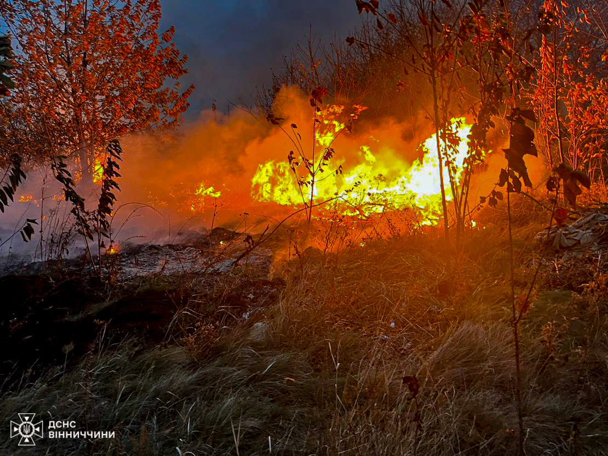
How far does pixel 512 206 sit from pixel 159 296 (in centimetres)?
480

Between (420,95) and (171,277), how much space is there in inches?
278

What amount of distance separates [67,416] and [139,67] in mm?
7128

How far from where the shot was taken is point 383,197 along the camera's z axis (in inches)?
261

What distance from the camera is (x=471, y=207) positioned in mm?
6695

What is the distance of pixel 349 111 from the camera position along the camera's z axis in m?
8.71

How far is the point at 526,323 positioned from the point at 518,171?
4.72ft

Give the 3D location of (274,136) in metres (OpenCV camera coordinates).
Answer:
(-0.63, -1.94, 9.09)

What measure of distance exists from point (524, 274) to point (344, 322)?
168 centimetres

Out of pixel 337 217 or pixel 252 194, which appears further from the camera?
pixel 252 194

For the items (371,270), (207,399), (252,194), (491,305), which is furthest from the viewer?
(252,194)

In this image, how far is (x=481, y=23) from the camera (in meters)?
3.15

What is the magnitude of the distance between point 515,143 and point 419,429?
1248 millimetres

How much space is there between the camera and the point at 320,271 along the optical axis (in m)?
3.72

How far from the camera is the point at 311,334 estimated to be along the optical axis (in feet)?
8.98

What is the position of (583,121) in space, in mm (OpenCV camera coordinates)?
(3738, -1428, 5754)

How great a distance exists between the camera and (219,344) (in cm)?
254

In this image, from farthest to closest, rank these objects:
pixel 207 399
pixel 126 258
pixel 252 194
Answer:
pixel 252 194 > pixel 126 258 > pixel 207 399

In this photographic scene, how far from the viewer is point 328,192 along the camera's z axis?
761 centimetres

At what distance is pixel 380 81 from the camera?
34.0 feet

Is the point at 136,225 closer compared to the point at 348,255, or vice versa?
the point at 348,255

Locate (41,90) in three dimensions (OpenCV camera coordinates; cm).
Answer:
(-436, -228, 715)

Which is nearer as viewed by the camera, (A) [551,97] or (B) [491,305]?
(B) [491,305]
